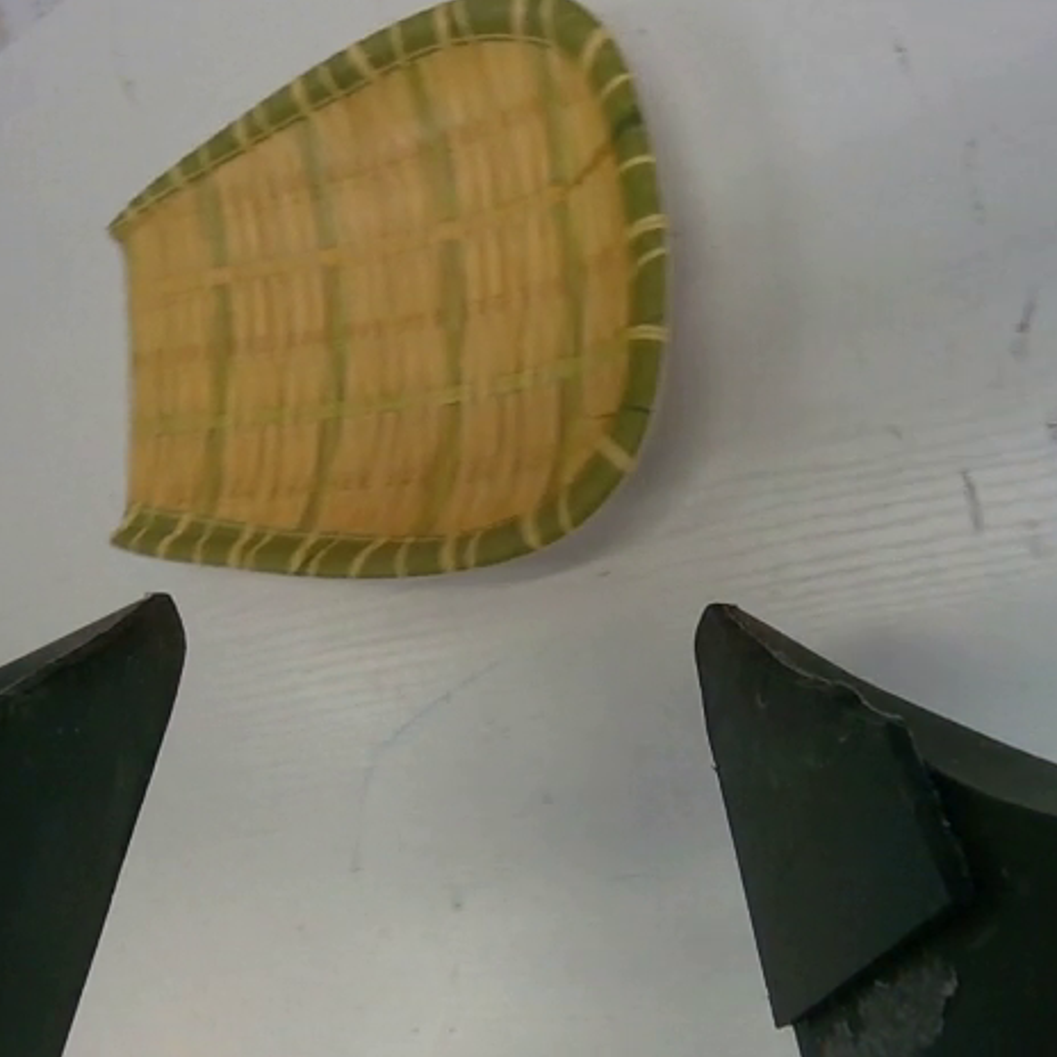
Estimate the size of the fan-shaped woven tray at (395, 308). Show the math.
Real span ≈ 16.5 cm
Edges: (386, 27), (394, 574)
Apparent span = √((394 - 386)² + (574 - 27)²) = 547 px
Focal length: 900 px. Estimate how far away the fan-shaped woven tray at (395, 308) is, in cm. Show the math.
Distance from the camera = focal length × real span / apparent span = 900 × 16.5 / 547 = 27.1 cm
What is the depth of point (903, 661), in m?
0.218
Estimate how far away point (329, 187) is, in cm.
29.4
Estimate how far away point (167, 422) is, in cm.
31.6
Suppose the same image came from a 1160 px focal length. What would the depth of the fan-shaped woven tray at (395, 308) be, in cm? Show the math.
Distance from the camera = focal length × real span / apparent span = 1160 × 16.5 / 547 = 35.0 cm
